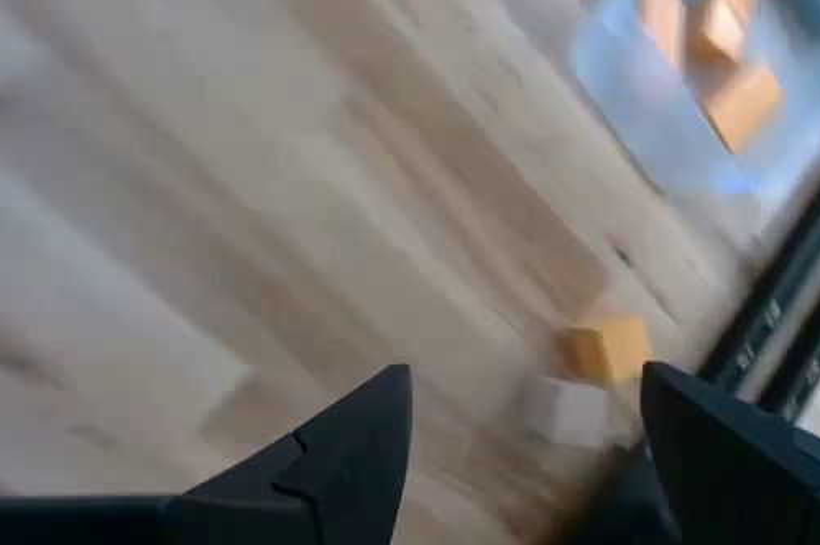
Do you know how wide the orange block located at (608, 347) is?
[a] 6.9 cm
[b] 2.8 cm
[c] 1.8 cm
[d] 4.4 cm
d
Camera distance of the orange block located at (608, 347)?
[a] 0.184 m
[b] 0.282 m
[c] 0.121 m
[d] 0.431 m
b
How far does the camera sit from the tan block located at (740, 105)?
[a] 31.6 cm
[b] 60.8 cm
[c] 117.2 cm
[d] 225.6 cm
a
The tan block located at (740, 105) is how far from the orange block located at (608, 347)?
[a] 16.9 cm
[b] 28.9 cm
a
